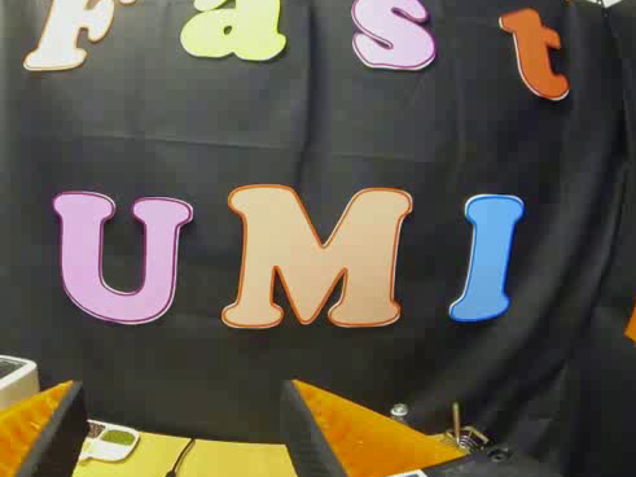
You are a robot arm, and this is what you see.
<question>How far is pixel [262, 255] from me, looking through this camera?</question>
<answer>Estimated at 736 mm.</answer>
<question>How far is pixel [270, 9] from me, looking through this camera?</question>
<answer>Estimated at 730 mm.</answer>
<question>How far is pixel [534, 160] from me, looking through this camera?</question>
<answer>Estimated at 802 mm.</answer>
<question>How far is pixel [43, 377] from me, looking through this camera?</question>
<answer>Estimated at 710 mm.</answer>
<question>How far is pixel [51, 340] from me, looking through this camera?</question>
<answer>Estimated at 710 mm.</answer>
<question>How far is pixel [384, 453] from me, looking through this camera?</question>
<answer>Estimated at 107 mm.</answer>
